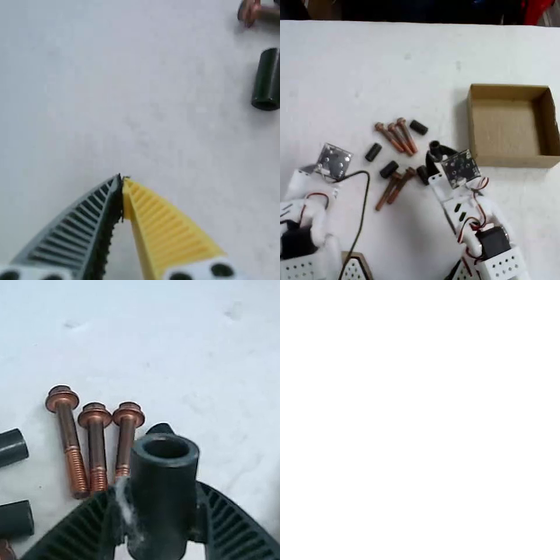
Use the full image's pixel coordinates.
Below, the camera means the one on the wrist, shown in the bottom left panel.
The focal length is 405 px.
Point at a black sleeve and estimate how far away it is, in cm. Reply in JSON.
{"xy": [164, 474], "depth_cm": 11.8}
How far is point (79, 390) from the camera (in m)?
0.287
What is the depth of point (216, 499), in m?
0.129
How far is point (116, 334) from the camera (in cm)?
33.4
